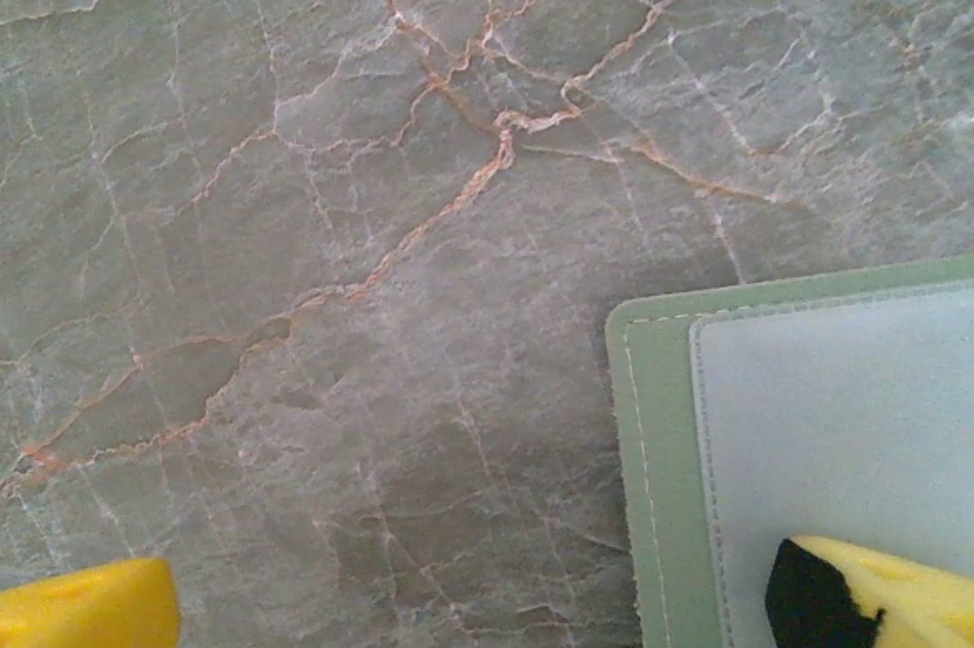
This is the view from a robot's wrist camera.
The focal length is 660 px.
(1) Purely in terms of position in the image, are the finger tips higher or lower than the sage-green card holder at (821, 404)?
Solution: lower
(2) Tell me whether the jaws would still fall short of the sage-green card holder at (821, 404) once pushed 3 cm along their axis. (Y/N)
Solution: N
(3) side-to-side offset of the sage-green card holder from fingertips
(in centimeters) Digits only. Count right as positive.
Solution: +5.1
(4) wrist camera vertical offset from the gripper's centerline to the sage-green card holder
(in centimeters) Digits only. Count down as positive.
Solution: -2.1
